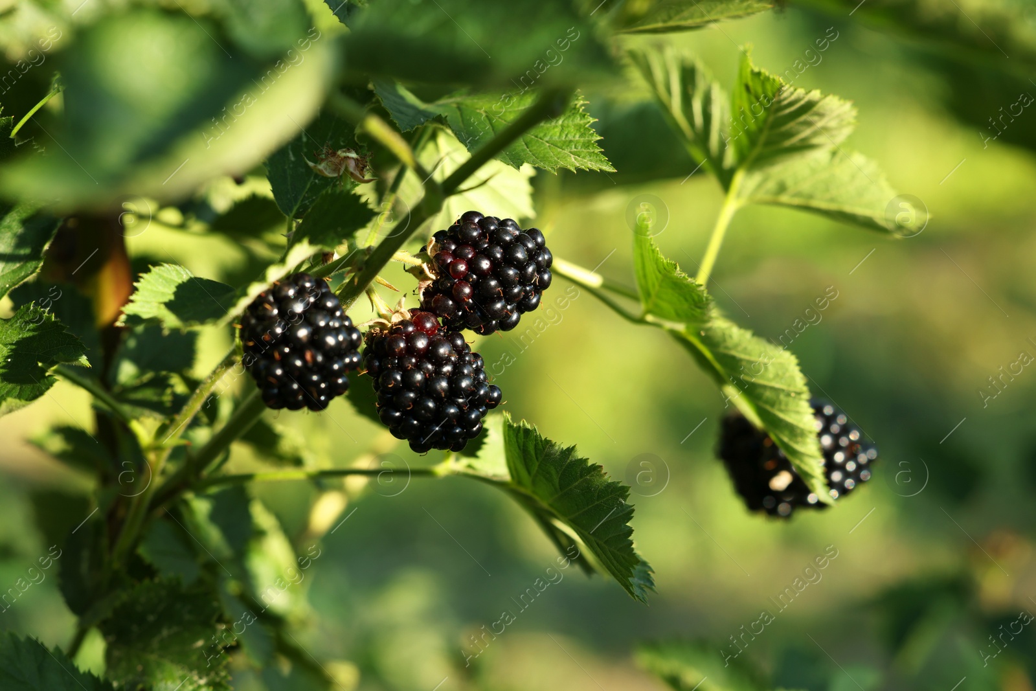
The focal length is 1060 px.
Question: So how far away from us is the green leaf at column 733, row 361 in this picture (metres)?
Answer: 0.180

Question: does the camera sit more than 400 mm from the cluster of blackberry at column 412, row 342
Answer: No

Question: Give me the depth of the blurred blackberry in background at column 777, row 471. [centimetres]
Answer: 21.7

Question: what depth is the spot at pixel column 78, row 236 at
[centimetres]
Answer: 18.7

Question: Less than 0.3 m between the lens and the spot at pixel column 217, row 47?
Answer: Yes

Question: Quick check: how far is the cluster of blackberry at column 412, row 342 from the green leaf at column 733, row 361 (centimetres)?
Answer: 5.7

